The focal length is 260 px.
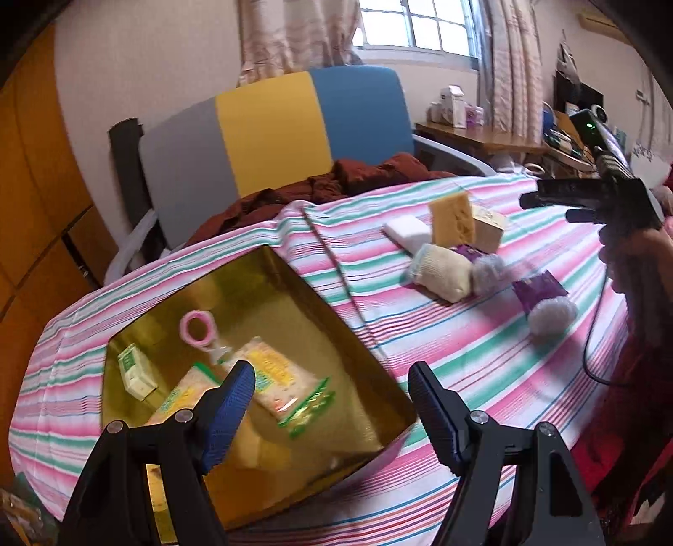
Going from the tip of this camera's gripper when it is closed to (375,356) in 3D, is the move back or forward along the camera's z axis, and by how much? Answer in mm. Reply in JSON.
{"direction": "forward", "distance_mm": 51}

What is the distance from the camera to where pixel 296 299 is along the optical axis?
31.8 cm

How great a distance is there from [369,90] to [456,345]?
103.5 centimetres

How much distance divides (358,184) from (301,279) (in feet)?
1.713

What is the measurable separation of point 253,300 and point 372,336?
0.166m

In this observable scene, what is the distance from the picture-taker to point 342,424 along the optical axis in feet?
0.664

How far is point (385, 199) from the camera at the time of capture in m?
0.484

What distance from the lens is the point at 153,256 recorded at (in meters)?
1.009

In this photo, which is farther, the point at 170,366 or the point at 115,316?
the point at 115,316

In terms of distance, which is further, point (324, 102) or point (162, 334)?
point (324, 102)

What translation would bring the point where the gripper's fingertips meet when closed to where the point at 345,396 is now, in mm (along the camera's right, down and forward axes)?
(14, 58, 90)

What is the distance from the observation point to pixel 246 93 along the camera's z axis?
0.727 m

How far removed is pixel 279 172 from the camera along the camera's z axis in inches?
35.03

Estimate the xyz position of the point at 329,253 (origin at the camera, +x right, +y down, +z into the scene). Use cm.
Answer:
(-0.2, -5.7, 36.8)

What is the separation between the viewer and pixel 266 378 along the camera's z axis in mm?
217

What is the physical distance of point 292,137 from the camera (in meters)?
0.832

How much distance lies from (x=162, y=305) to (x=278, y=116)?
32.98 inches

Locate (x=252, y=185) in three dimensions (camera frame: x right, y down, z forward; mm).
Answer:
(-299, -411, 895)

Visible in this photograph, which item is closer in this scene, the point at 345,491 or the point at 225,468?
the point at 345,491

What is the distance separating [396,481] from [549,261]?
1.265 ft

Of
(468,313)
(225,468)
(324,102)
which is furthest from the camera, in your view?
(324,102)

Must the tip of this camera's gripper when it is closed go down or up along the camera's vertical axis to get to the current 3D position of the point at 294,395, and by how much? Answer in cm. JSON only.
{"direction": "down", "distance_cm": 5.0}

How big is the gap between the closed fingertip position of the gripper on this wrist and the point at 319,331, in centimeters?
14.9

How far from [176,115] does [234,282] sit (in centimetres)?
92.5

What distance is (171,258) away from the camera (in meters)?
0.472

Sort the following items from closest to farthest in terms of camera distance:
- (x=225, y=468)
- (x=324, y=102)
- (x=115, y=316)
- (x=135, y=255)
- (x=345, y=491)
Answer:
(x=345, y=491)
(x=225, y=468)
(x=115, y=316)
(x=135, y=255)
(x=324, y=102)

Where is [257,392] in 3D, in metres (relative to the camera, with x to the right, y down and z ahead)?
(-0.064, 0.086, 0.208)
